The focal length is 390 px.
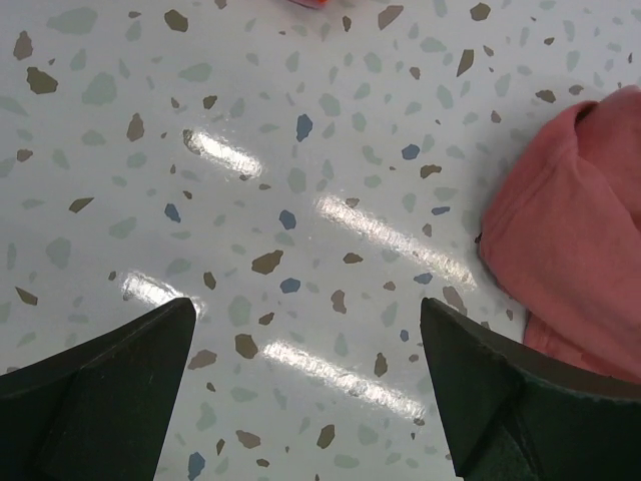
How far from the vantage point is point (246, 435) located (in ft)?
0.99

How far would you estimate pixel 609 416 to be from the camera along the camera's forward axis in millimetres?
52

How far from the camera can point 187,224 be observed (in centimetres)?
29.5

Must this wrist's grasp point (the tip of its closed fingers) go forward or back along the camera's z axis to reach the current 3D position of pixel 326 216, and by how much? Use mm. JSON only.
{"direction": "forward", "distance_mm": 161}

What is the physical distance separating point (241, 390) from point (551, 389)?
271mm

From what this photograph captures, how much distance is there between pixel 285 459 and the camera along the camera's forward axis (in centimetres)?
30.6

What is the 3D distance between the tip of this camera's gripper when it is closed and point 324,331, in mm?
168

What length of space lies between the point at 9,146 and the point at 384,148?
0.28 metres

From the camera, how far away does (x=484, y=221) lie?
12.71 inches

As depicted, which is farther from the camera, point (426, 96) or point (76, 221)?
point (426, 96)

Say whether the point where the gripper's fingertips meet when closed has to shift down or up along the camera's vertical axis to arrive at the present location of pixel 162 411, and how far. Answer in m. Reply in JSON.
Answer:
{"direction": "down", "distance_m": 0.027}

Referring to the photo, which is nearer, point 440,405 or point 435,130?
point 440,405

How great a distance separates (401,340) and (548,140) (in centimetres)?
19.0

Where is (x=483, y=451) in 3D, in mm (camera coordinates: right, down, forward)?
(38, 50, 93)

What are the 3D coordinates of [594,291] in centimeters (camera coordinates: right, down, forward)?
(18.8, 3.3, 27.2)

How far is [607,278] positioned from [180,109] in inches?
13.02

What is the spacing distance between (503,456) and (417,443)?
270mm

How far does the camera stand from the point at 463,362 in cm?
10.6

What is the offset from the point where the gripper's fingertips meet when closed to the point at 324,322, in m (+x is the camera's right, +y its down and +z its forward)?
(0.006, 0.038, 0.161)

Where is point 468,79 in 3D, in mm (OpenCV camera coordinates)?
(118, -137, 325)

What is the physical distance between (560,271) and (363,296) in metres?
0.15

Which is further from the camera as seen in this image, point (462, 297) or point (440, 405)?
point (462, 297)

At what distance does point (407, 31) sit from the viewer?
0.32 meters

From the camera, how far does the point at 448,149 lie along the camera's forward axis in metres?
0.32

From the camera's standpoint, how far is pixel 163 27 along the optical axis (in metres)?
0.29
